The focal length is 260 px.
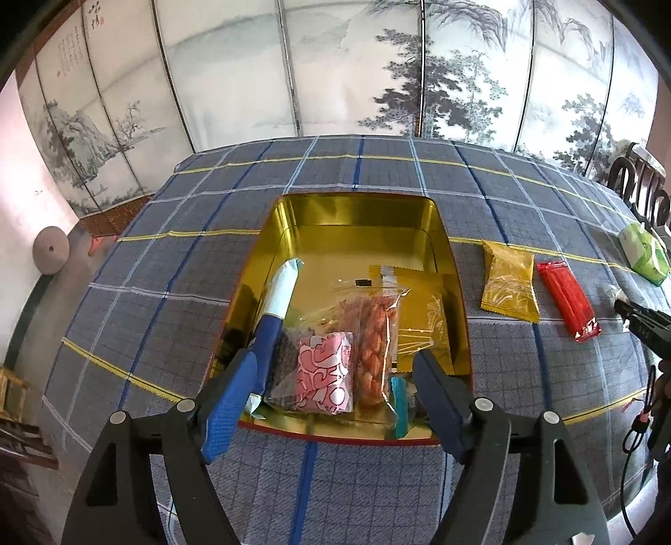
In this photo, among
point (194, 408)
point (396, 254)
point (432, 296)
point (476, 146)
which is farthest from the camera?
point (476, 146)

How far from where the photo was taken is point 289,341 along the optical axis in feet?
0.595

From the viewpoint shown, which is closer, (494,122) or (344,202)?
(344,202)

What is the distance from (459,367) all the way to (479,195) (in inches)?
11.70

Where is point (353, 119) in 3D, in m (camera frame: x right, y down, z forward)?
(0.075, -0.651, 0.862)

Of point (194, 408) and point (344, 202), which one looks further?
point (344, 202)

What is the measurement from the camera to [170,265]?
0.295 m

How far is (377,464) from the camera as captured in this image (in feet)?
0.500

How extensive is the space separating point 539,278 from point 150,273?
1.649ft

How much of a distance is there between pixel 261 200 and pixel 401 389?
323mm

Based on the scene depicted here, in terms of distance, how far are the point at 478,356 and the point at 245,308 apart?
206 mm

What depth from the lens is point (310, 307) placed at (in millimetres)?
241

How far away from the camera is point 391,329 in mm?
171

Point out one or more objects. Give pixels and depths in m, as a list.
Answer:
- grey-blue checked cloth [125,268]: 0.304 m
- open gold tin [360,218]: 0.292 m

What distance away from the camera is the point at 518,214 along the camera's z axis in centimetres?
31.2

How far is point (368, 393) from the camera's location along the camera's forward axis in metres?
0.150

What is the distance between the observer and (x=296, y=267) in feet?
0.686

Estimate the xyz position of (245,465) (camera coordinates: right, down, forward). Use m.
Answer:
(-0.068, 0.138, 0.154)
